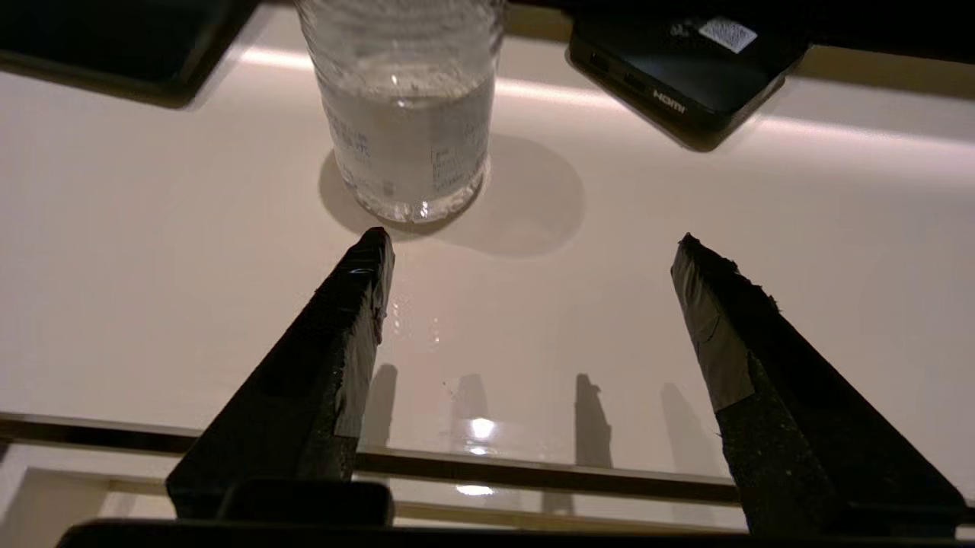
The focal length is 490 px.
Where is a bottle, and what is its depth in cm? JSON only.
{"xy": [404, 52], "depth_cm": 15.5}
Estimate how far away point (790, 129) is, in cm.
27.0
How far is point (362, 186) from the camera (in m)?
0.21
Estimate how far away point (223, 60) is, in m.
0.25
